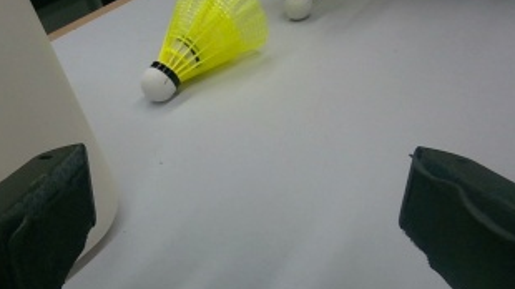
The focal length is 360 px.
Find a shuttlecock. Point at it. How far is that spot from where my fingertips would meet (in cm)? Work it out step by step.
Where the fingertips would meet: at (238, 162), depth ≈ 10.8 cm
Shuttlecock: at (216, 30), depth ≈ 27.6 cm
Forward = object depth - fingertip depth = 27.6 - 10.8 = 16.8 cm
Right of the fingertips ≈ -0.9 cm
Down from the fingertips ≈ -10.9 cm
Total distance = √(forward² + right² + down²) = √(16.8² + (-0.9)² + (-10.9)²) = 20.0 cm
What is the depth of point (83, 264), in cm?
18.2
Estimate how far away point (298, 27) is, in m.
0.341
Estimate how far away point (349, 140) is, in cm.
21.5
